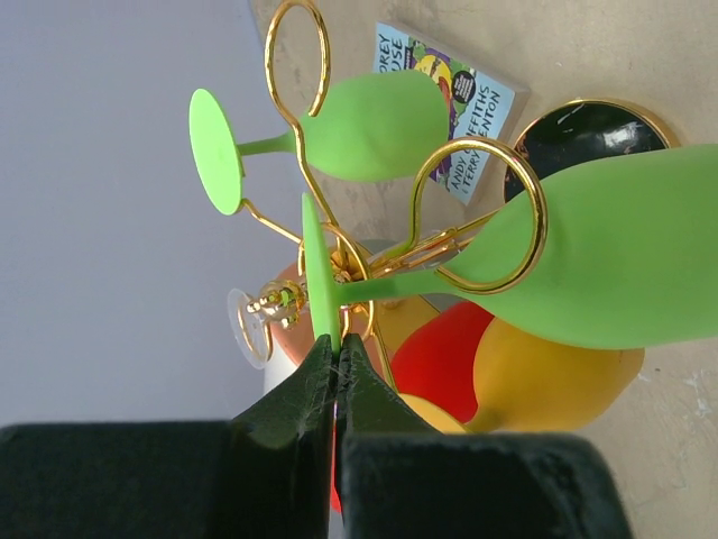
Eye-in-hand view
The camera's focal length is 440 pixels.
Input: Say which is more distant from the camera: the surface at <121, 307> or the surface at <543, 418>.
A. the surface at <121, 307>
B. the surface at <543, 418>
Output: A.
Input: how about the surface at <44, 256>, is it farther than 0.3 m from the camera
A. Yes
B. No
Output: A.
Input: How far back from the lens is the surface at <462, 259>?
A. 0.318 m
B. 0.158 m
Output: B.
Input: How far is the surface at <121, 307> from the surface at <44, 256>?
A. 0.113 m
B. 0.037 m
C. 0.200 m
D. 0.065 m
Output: A.
